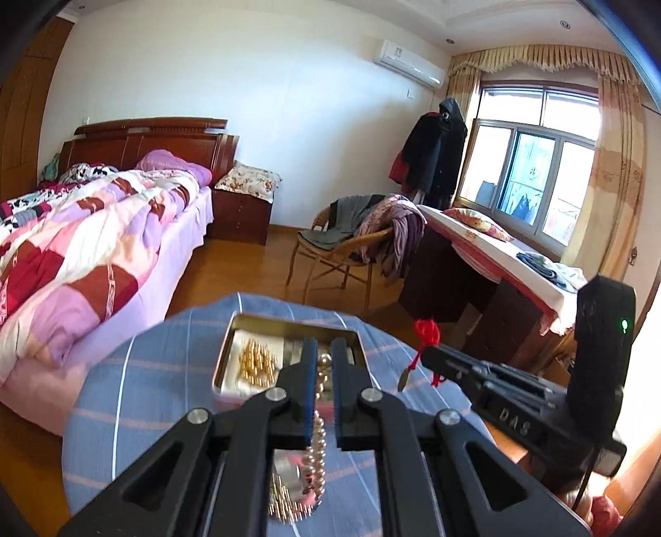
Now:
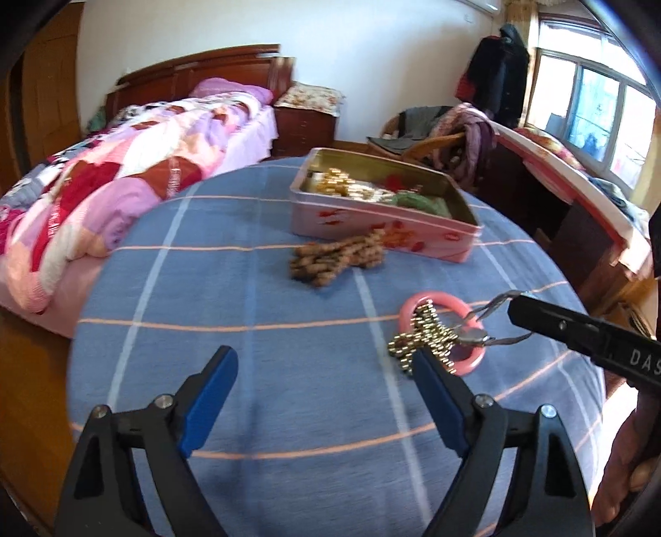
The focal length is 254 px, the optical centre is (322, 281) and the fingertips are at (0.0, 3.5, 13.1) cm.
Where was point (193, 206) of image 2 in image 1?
[130, 375]
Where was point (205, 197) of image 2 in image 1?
[139, 364]
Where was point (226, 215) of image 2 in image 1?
[157, 388]
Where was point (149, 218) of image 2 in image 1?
[97, 377]
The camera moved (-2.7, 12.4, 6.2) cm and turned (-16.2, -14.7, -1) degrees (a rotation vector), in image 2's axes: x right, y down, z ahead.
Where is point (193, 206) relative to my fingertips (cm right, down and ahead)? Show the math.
In image 1: (130, 375)
Lens distortion: too large to triangulate
Estimated depth ≈ 26.0 cm
Right of the camera ≈ -15.1 cm
Down from the camera ≈ -8.8 cm
Offset = (right, down, depth) − fingertips = (-15.1, -8.8, 26.0) − (0.0, 3.5, 13.1) = (-15.1, -12.3, 12.9) cm
Between the fingers? no
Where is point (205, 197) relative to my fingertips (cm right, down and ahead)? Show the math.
In image 1: (139, 364)
Lens distortion: too large to triangulate
Estimated depth ≈ 27.5 cm
Right of the camera ≈ -14.4 cm
Down from the camera ≈ -10.3 cm
Offset = (right, down, depth) − fingertips = (-14.4, -10.3, 27.5) − (0.0, 3.5, 13.1) = (-14.4, -13.8, 14.4) cm
Between the fingers? no
